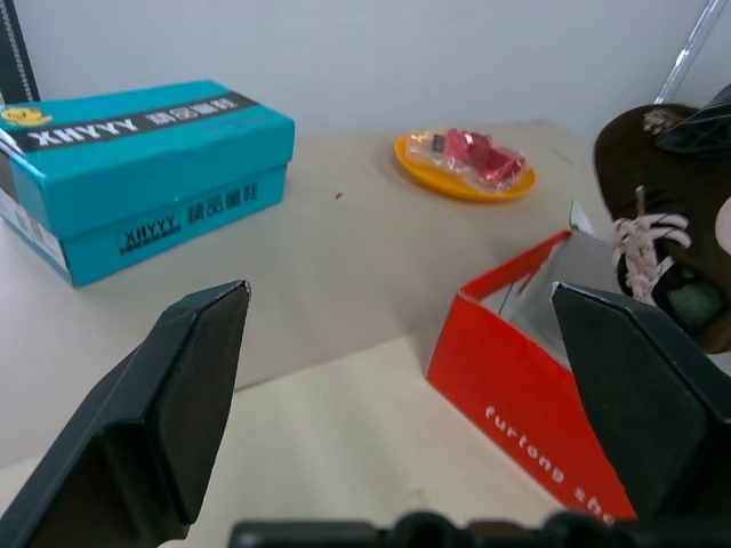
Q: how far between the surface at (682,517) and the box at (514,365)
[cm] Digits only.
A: 19
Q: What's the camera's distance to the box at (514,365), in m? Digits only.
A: 0.26
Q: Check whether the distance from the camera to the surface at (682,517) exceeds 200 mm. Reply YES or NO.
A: NO
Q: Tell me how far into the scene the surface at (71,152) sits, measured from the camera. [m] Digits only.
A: 0.31
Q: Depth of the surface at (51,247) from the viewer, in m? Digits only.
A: 0.32
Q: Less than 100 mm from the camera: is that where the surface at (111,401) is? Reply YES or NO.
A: YES
